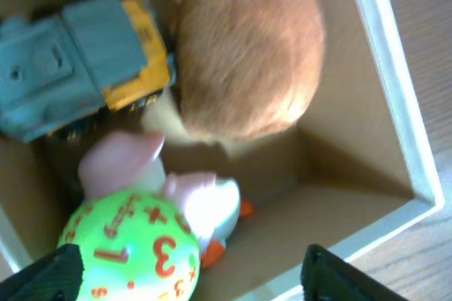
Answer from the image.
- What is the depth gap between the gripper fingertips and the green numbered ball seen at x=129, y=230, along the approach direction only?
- About 2.1 centimetres, forward only.
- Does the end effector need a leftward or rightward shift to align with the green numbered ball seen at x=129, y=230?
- left
